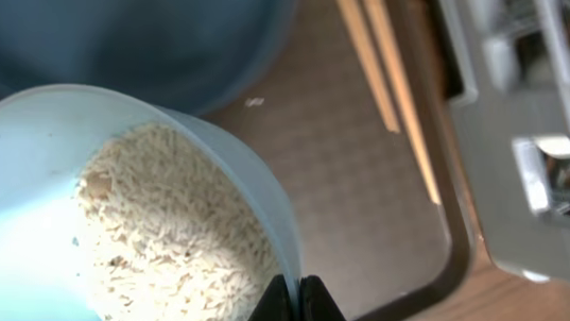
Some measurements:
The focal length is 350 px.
> Tell me the distance from the camera to the light blue bowl at [14, 256].
12.7cm
> Which object, the spot at pixel [527, 111] or the spot at pixel [418, 31], has more distance to the camera?
The spot at pixel [418, 31]
> Is it the spot at pixel [102, 181] or the spot at pixel [524, 154] that's closer to the camera?
The spot at pixel [102, 181]
> Camera distance of the spot at pixel [504, 305]?
31.0cm
> Is it the spot at pixel [390, 151] or the spot at pixel [24, 237] that's closer to the camera?
The spot at pixel [24, 237]
> How far is the light blue bowl at [14, 256] from the spot at pixel [102, 181]?
4.1cm
> Measure the straight-line distance from the spot at pixel [524, 154] to the spot at pixel [527, 111].
3.4cm
> How long would a straight line from the spot at pixel [24, 237] to the spot at pixel [504, 305] be?
36.8cm
